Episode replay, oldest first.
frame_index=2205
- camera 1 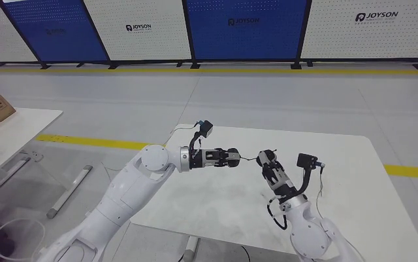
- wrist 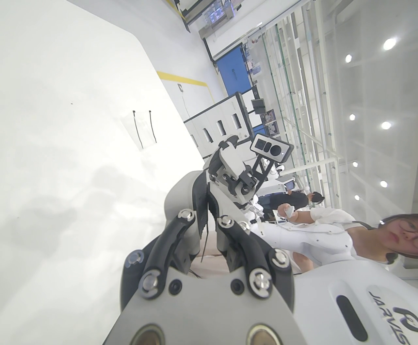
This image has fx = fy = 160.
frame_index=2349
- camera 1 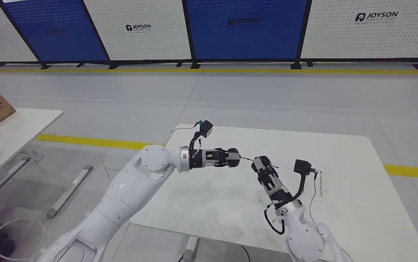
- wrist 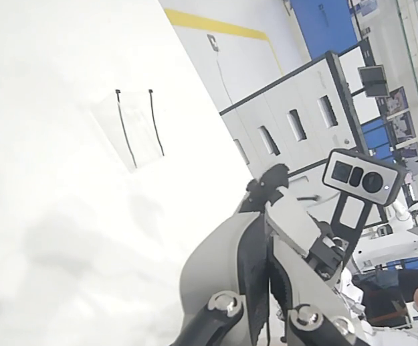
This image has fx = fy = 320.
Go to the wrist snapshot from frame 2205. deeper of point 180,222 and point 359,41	point 359,41
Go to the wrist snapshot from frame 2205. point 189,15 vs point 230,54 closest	point 189,15
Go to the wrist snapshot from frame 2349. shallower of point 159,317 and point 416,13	point 159,317
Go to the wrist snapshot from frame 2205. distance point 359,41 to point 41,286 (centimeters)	474
